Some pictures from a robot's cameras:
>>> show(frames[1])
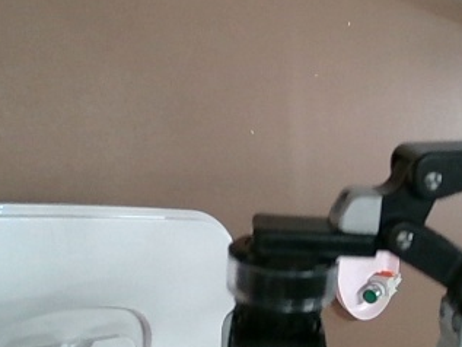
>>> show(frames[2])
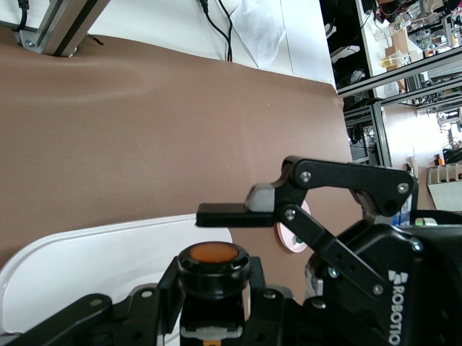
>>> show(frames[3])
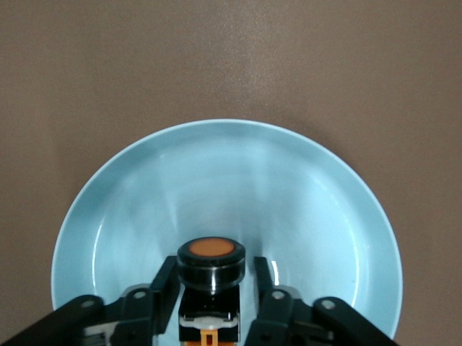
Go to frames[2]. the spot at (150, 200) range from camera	22 inches.
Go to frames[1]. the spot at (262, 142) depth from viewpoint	30 inches.
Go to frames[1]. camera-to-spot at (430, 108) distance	43 inches.
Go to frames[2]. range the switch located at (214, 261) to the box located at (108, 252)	10 inches.
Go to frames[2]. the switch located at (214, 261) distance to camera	5 inches.
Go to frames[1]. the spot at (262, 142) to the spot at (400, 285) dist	17 inches.
